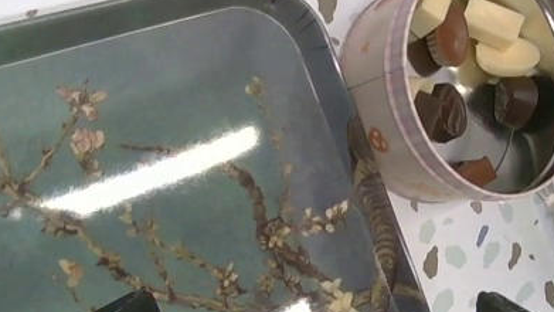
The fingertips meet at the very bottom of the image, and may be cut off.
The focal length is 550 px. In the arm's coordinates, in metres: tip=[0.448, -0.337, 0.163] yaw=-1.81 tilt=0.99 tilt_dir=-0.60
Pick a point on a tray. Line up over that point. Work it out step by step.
Tray: pixel (85, 156)
Where the gripper would land: (192, 275)
Offset right in the picture ≈ -0.049 m
Offset up in the picture ≈ 0.055 m
Picture right, in the arm's axes = (cos(yaw), sin(yaw)) = (cos(-1.81), sin(-1.81)) = (-0.237, -0.972)
Picture up, in the arm's axes = (-sin(yaw), cos(yaw)) = (0.972, -0.237)
Move = offset right × picture right + offset up × picture up = -0.049 × (-0.237, -0.972) + 0.055 × (0.972, -0.237) = (0.065, 0.035) m
Target = tip + move = (0.448, -0.337) + (0.065, 0.035) = (0.513, -0.302) m
Distance to move = √(0.065² + 0.035²) = 0.074 m
Lined up before moving (within 0.02 m)? 0.074 ≥ 0.02, so no
